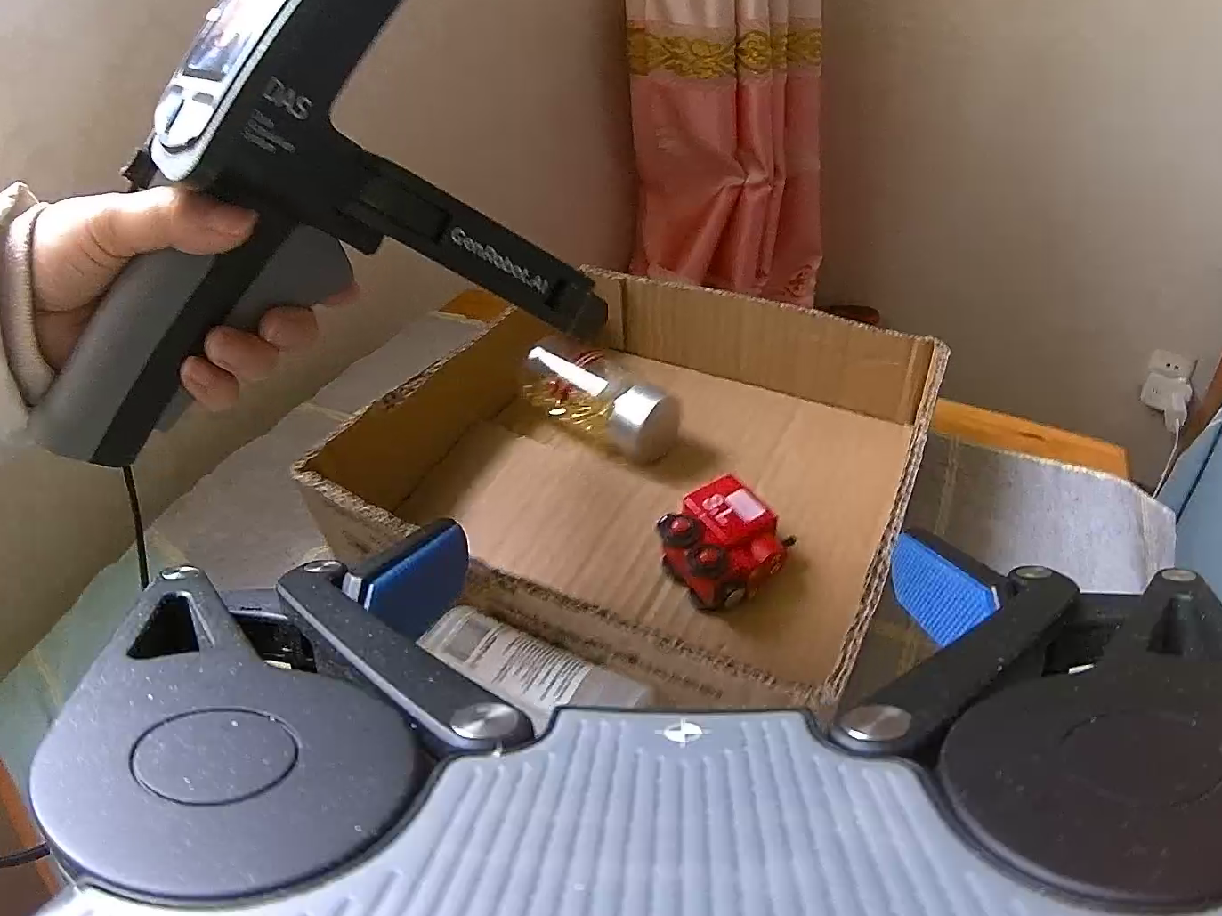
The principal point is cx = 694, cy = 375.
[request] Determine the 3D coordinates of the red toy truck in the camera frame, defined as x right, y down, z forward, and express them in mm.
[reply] (18, 74, 281)
